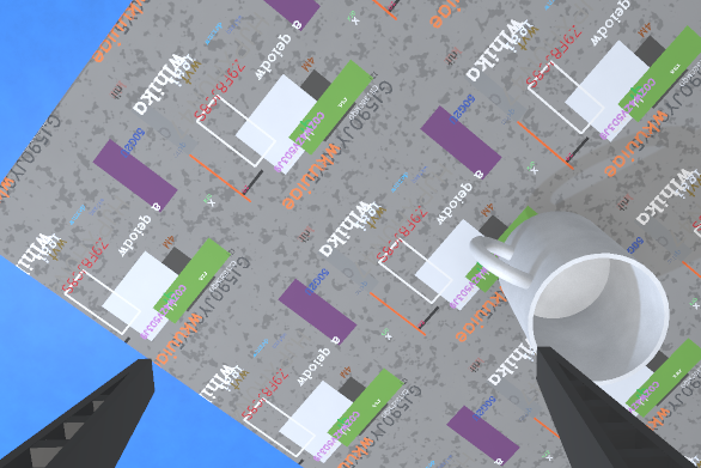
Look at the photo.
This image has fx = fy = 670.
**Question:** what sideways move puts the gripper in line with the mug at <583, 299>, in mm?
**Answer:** Right 165 millimetres.

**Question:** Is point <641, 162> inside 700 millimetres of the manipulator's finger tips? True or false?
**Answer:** True.

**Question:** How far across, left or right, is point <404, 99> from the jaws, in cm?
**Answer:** Right 2.9 centimetres.

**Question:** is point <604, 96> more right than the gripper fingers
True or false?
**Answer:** True.

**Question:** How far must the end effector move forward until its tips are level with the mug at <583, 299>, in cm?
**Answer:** 32.3 centimetres.

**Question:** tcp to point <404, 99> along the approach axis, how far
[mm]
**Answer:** 326 millimetres.

